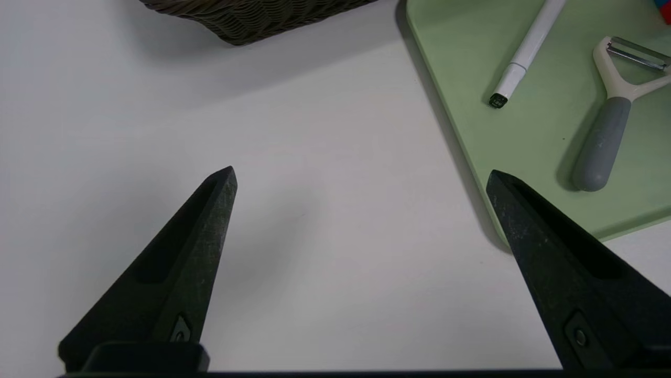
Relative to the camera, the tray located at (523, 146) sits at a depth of 28.5 centimeters.
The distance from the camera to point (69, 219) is 29.2 centimeters.
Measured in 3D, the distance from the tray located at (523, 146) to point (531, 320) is 14.0 centimeters.
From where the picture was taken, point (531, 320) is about 25.7 centimeters away.
